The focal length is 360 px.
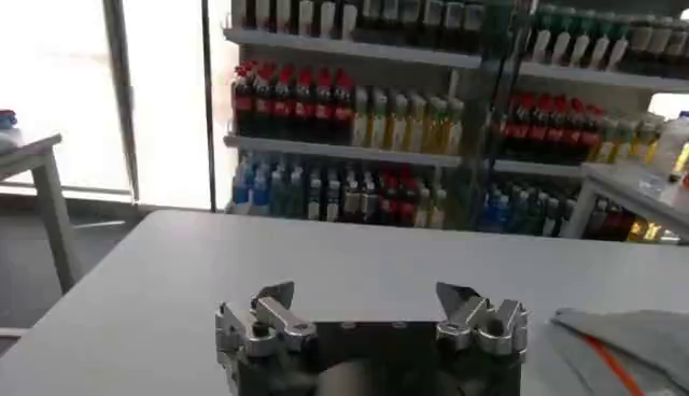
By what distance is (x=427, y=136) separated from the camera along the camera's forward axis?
1.337 metres

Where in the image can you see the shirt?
(630, 340)

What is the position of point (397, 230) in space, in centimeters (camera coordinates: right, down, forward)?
(8.9, 4.8, 60.5)

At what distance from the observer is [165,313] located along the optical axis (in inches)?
14.76

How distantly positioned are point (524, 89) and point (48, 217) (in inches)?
70.81

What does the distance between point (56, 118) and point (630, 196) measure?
2.570 meters

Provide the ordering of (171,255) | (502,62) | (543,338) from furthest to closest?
(502,62)
(171,255)
(543,338)

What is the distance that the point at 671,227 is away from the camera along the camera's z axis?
0.930m

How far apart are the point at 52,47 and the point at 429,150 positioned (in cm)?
189.8

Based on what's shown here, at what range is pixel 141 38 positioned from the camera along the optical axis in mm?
1731

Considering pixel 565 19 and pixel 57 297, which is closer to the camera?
pixel 565 19

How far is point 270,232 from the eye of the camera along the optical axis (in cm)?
55.3

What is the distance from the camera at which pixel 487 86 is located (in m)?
1.203

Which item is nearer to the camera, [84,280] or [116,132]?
[84,280]

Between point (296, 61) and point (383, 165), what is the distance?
1.871 feet

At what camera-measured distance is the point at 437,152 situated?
1.357m

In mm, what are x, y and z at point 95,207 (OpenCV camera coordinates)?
(-1506, 27, 2120)

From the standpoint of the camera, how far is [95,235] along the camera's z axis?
6.505ft
